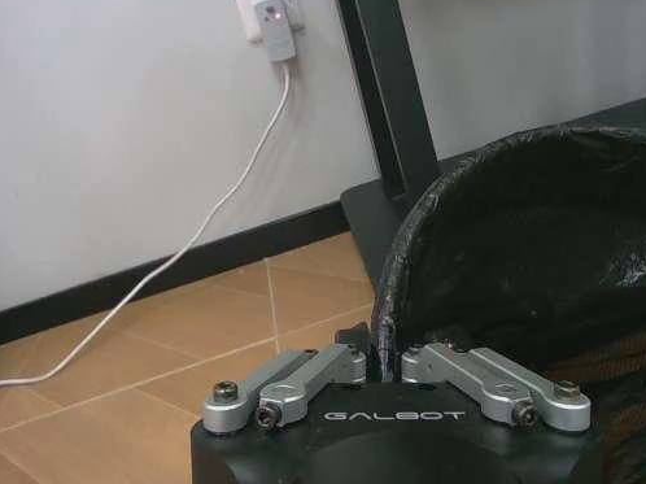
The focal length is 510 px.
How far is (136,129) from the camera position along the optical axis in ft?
2.588

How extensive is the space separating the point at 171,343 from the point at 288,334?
18.7 cm

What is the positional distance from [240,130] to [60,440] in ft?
1.607

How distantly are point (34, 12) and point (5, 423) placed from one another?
0.556 metres

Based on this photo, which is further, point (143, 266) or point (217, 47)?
point (143, 266)

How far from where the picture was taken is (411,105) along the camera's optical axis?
53.4 cm

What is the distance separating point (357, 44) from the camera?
663 millimetres

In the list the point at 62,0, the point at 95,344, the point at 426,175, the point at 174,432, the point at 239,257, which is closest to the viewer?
the point at 426,175

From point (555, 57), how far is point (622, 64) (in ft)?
0.440

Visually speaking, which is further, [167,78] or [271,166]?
[271,166]

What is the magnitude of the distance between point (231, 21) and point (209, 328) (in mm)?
453

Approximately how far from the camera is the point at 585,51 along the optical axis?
839mm

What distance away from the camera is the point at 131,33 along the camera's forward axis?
0.729 m

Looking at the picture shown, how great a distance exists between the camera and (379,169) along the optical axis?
2.494 ft

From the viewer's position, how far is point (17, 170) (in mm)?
791

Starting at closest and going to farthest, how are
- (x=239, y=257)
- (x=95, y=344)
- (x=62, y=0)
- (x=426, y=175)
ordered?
(x=426, y=175)
(x=62, y=0)
(x=95, y=344)
(x=239, y=257)

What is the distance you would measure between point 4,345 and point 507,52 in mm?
979

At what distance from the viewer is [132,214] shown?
84.9cm

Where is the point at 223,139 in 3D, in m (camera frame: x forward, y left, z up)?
(0.815, 0.157, 0.163)

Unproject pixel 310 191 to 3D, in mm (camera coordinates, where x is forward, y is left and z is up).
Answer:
(878, 20, 87)

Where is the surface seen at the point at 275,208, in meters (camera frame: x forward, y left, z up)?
(0.882, 0.080, 0.058)

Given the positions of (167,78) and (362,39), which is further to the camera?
(167,78)

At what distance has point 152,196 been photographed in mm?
840
